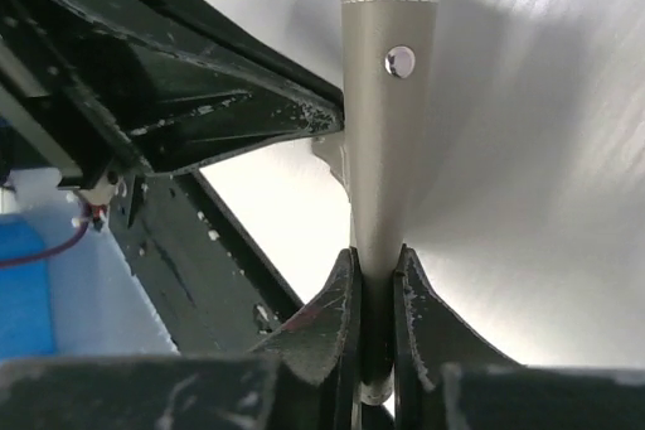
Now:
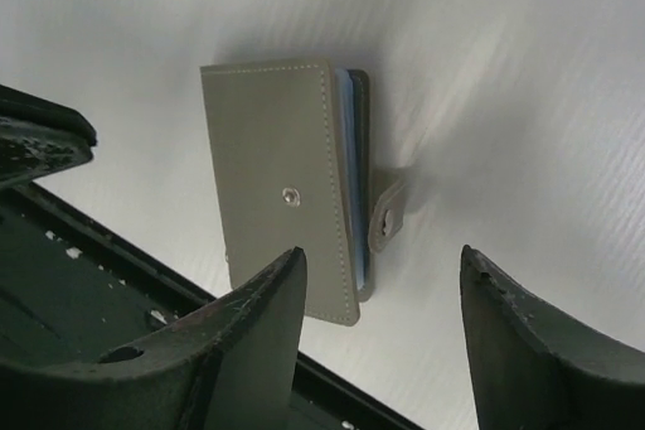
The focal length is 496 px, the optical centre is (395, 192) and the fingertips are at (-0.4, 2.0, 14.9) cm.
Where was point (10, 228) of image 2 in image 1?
[178, 203]
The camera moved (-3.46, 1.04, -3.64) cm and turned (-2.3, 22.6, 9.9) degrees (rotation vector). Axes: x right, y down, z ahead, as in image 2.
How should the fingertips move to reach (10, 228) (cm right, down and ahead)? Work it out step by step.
Same point in image 1: (178, 203)
Lens distortion: small
With the camera's turn undone = (178, 203) rotated by (2.3, -22.6, -9.9) degrees = (-115, 253)
Parallax in x = -115 - 10 = -125 px
Pixels from centre = -115 - 395 = -510 px
Depth = (focal length · move right - pixels from centre · move ahead) / parallax = (496 · (-3.46) - (-510) · (-3.64)) / (-125) = (-1716.16 - 1856.4) / (-125) = -3572.56 / (-125) = 28.6 cm
Right of the camera ≈ -22.6 cm
Down from the camera ≈ 2.1 cm
From the fingertips = (right, down, depth) - fingertips = (-22.6, 2.1, 28.6) - (-0.4, 2.0, 14.9) = (-22.2, 0.1, 13.7) cm
Between the fingers? no
